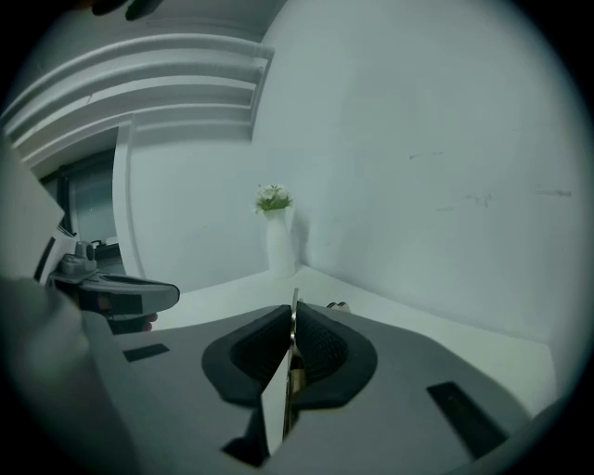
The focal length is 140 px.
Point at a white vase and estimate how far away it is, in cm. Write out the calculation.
Position in the image: (279, 250)
Endpoints: (267, 245), (290, 242)
Size in the image = √((290 - 267)² + (245 - 242)²) = 23 px
Physical size ≈ 7.6 cm
Distance from the camera = focal length · physical size / size in the image = 140 · 7.6 / 23 = 46.3 cm
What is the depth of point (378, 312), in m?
0.258
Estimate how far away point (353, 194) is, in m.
0.333
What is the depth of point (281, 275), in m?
0.456
